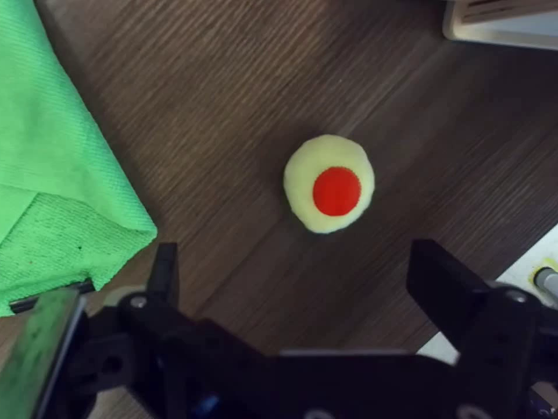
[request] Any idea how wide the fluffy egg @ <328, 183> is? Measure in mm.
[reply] 50 millimetres
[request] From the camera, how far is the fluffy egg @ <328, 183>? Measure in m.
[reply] 0.24 metres
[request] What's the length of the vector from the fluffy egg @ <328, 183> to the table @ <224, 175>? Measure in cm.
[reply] 6 centimetres
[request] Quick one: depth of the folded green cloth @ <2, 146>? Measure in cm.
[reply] 22 centimetres
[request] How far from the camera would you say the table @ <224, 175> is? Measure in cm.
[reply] 26 centimetres
